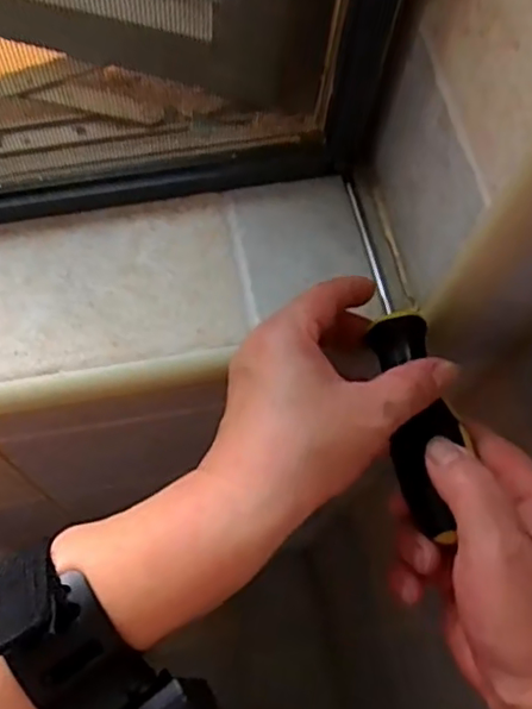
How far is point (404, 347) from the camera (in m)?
0.315
